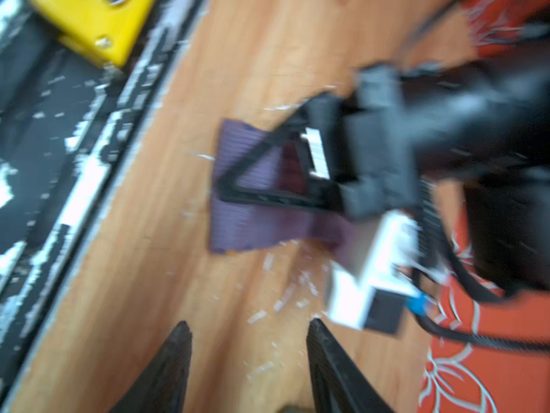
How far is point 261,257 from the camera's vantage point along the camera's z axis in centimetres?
20.6

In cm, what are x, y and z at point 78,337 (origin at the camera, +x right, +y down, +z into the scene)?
(-11.1, 6.9, 12.0)

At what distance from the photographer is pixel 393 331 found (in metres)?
0.15

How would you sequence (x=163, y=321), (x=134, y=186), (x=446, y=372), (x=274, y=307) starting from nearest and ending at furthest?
(x=134, y=186) → (x=163, y=321) → (x=274, y=307) → (x=446, y=372)

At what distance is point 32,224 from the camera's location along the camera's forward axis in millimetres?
104

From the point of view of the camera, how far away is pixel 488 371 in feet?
1.77

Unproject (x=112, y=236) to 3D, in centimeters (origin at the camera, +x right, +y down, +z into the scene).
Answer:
(-9.6, 1.6, 12.6)

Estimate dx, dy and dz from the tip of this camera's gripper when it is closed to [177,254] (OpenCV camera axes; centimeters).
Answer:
(-5.6, -1.7, 5.9)

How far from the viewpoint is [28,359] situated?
0.351 ft

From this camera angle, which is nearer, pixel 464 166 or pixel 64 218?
pixel 64 218

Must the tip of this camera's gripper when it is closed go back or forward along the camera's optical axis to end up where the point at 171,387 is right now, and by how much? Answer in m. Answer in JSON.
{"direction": "back", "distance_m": 0.025}

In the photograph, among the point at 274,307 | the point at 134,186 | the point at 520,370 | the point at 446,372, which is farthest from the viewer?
the point at 446,372

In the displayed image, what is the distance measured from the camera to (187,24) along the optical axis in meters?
0.14

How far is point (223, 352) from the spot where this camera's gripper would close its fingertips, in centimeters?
11.8

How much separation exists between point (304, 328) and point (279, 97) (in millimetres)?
222

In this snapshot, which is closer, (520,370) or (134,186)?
(134,186)

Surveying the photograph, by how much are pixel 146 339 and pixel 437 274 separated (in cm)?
18.1

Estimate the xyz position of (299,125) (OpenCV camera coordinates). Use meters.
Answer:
(0.013, -0.043, 0.131)

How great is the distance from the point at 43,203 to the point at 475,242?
257 millimetres

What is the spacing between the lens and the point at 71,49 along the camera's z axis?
10.7 centimetres

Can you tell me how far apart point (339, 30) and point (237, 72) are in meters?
0.15

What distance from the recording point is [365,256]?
14.6 centimetres

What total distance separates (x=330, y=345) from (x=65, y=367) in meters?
0.14

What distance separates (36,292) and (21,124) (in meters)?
0.08

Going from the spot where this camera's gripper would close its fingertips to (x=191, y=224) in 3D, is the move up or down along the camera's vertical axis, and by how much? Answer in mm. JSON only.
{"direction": "up", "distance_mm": 36}

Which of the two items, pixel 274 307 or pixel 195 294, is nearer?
pixel 195 294

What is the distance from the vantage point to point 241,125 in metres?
0.18
